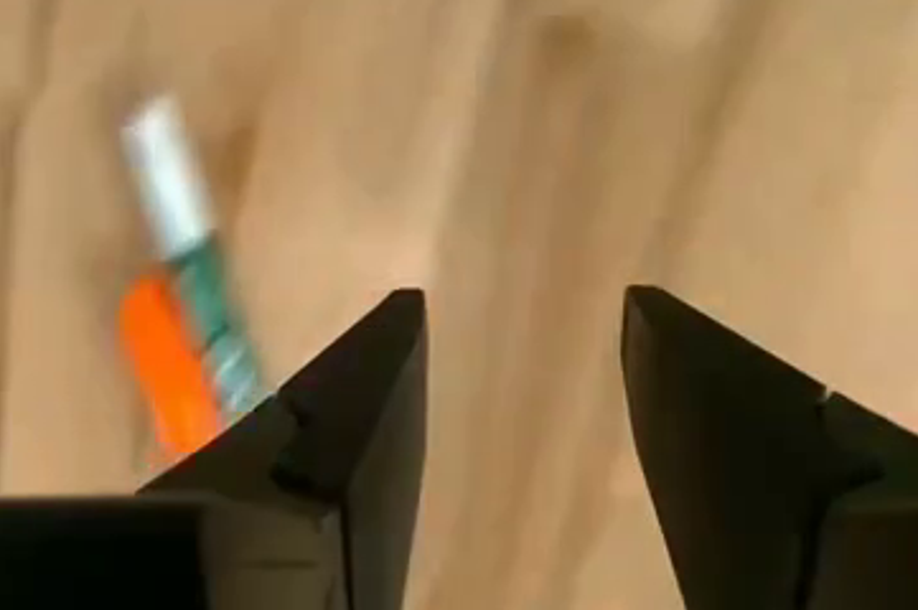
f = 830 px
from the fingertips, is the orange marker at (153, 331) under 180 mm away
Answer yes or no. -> yes
